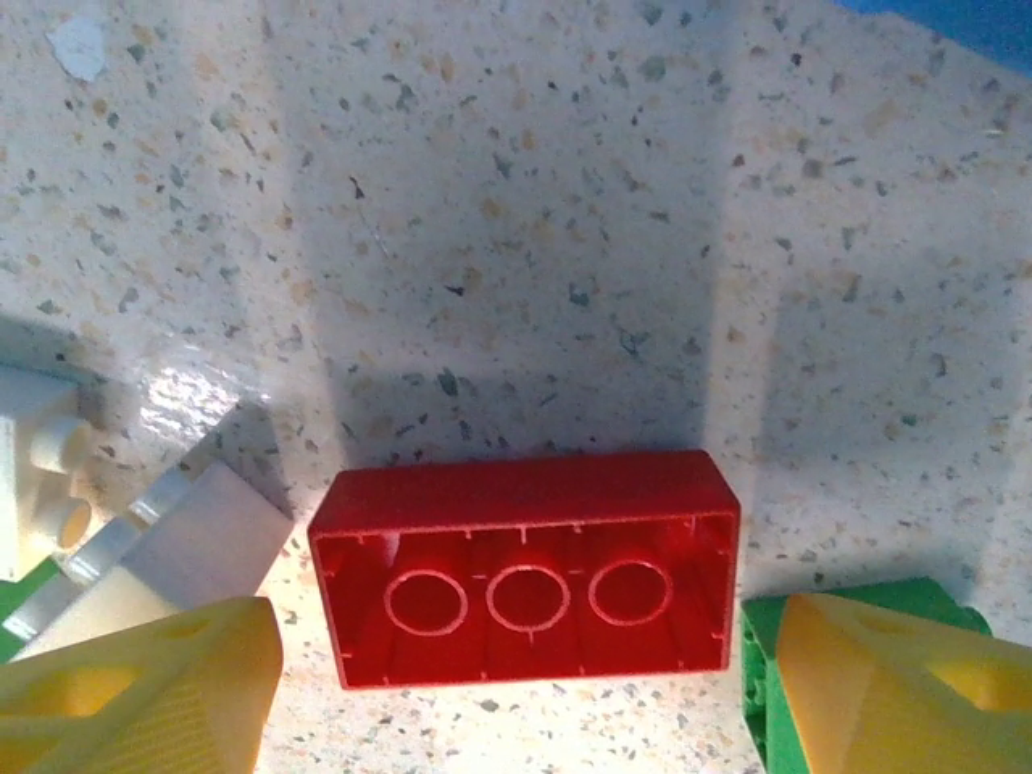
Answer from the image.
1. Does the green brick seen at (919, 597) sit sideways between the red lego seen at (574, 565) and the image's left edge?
No
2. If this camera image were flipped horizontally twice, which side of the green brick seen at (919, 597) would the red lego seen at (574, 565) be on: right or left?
Left
